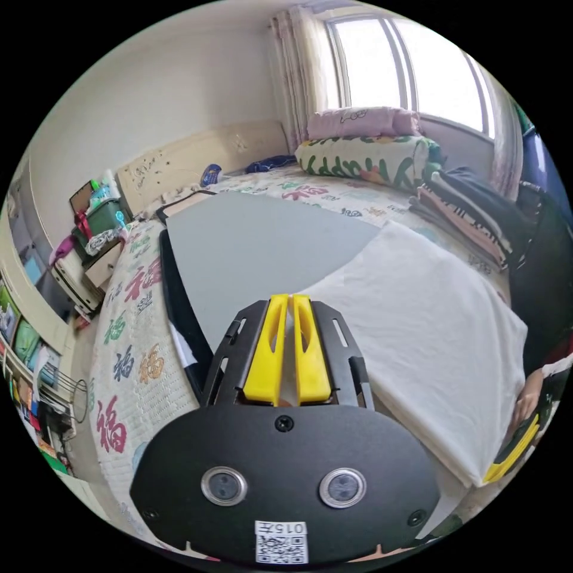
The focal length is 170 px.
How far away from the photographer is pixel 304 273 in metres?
0.345

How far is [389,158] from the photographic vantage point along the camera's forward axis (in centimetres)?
68.1

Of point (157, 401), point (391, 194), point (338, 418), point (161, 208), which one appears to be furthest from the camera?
point (161, 208)

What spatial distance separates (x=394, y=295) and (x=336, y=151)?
123.4 centimetres

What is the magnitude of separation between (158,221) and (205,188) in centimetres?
71.0

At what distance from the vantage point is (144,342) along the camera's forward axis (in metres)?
0.291

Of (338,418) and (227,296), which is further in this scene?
(227,296)

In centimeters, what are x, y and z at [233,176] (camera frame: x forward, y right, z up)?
(165.2, -66.9, 137.7)

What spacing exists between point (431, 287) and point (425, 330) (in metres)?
0.089

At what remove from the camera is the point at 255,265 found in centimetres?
38.9

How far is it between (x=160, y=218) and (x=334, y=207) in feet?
4.419

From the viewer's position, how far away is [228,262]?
41.5 centimetres

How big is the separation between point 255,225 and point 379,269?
1.424 ft

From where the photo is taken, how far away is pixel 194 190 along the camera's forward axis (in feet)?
4.571

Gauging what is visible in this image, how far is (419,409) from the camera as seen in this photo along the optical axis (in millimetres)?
129

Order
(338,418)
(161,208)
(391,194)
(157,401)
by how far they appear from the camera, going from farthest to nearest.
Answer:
(161,208), (391,194), (157,401), (338,418)

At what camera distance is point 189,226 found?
693mm

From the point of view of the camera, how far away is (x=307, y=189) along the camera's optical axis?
2.543ft

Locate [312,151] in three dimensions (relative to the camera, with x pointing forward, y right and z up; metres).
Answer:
(1.080, 0.190, 1.154)

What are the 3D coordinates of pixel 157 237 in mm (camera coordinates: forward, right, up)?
(778, -781, 328)

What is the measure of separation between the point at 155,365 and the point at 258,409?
13.29 inches

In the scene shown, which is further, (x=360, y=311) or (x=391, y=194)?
(x=391, y=194)

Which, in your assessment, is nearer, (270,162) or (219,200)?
(219,200)
